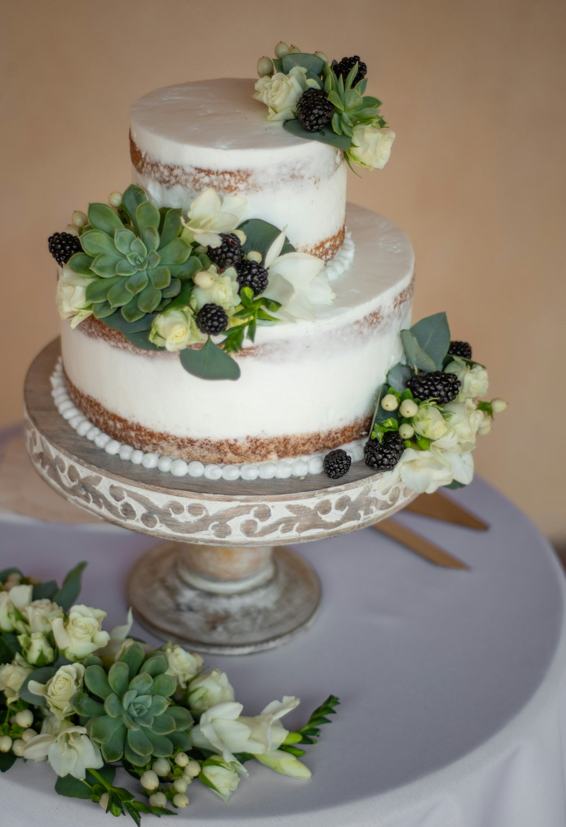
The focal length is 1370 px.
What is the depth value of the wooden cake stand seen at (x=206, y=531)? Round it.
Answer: 91 cm
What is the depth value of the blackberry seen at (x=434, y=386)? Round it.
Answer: 94 cm
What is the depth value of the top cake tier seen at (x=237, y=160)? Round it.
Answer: 87 cm
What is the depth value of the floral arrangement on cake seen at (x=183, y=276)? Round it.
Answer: 85 cm
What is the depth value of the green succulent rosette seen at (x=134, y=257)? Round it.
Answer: 85 cm
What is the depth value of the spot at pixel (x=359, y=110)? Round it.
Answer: 90 cm
